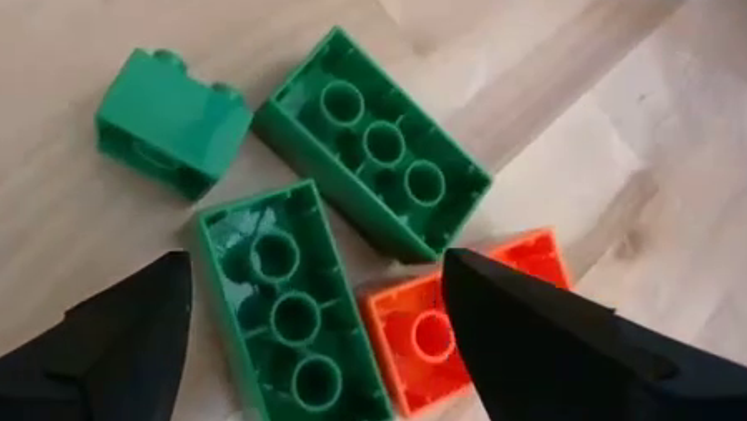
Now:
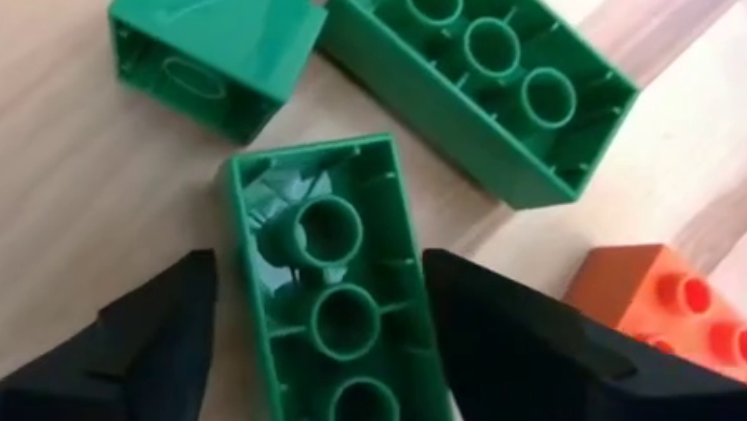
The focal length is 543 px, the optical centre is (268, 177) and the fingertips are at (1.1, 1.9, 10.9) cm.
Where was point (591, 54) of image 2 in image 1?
[458, 151]
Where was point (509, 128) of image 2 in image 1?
[393, 206]
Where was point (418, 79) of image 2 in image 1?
[325, 165]
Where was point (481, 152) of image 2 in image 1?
[373, 221]
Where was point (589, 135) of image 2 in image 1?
[454, 212]
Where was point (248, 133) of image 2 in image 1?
[196, 195]
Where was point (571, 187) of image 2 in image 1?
[435, 251]
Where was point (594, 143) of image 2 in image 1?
[456, 219]
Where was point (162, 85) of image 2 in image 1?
[131, 157]
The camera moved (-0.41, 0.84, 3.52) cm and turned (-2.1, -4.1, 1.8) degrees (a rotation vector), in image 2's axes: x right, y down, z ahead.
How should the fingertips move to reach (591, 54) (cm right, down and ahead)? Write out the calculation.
In image 1: (458, 151)
Lens distortion: small
With the camera's turn undone = (458, 151) rotated by (2.1, 4.1, -1.8) degrees = (502, 123)
Parallax in x = 502 - 591 = -89 px
Pixels from centre = 502 - 268 = 234 px
Depth = (focal length * move right - pixels from centre * move ahead) / parallax = (543 * (-0.41) - 234 * 3.52) / (-89) = (-222.63 - 823.68) / (-89) = -1046.31 / (-89) = 11.8 cm
Right of the camera = (x - centre x) * depth / focal length = (591 - 268) * 11.8 / 543 = 7.0 cm
Down from the camera = (y - centre y) * depth / focal length = (54 - 177) * 11.8 / 543 = -2.7 cm
Offset = (right, down, depth) - fingertips = (7.0, -2.7, 11.8) - (1.1, 1.9, 10.9) = (5.9, -4.6, 0.9) cm
Between the fingers? no
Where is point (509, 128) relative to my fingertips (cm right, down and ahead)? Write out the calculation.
In image 1: (393, 206)
Lens distortion: small
With the camera's turn undone = (393, 206) rotated by (2.1, 4.1, -1.8) degrees = (435, 182)
Parallax in x = 435 - 509 = -74 px
Pixels from centre = 435 - 268 = 167 px
Depth = (focal length * move right - pixels from centre * move ahead) / parallax = (543 * (-0.41) - 167 * 3.52) / (-74) = (-222.63 - 587.84) / (-74) = -810.47 / (-74) = 11.0 cm
Right of the camera = (x - centre x) * depth / focal length = (509 - 268) * 11.0 / 543 = 4.9 cm
Down from the camera = (y - centre y) * depth / focal length = (128 - 177) * 11.0 / 543 = -1.0 cm
Offset = (right, down, depth) - fingertips = (4.9, -1.0, 11.0) - (1.1, 1.9, 10.9) = (3.8, -2.9, 0.1) cm
Between the fingers? no
